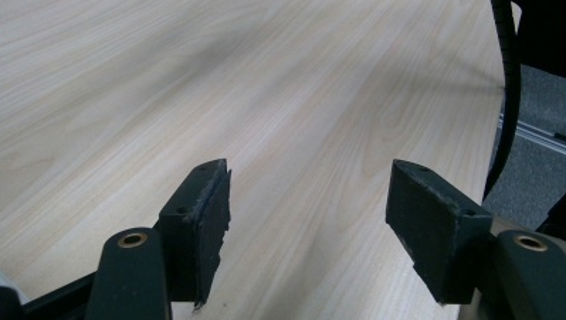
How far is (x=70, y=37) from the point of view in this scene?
26.3 centimetres

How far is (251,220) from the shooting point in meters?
0.173

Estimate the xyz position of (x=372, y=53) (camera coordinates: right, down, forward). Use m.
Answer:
(0.082, -0.098, 0.283)

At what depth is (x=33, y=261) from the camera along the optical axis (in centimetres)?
15.0

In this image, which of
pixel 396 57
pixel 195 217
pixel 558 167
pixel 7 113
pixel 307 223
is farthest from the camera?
pixel 558 167

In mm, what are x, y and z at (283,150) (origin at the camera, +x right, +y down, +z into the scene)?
(0, -6, 205)

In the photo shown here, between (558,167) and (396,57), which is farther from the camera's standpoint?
(558,167)

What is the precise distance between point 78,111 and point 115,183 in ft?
0.236

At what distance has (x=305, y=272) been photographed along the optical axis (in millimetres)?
157

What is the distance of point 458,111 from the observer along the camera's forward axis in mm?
242

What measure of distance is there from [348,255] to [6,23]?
341 mm

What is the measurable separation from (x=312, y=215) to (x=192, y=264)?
11.4cm

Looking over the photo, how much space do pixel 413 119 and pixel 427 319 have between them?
0.140 m

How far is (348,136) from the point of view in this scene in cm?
21.7

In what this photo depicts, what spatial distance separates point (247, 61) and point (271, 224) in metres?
0.151

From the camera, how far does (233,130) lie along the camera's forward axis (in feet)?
0.696

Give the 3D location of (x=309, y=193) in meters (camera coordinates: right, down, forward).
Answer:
(0.016, 0.020, 0.187)

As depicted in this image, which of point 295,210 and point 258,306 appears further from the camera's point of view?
point 295,210

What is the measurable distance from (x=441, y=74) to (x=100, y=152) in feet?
0.906

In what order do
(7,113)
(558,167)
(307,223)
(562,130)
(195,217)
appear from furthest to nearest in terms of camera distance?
(562,130)
(558,167)
(7,113)
(307,223)
(195,217)

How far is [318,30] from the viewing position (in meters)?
0.300

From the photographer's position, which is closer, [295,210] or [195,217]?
[195,217]

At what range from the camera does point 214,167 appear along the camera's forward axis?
0.304 feet
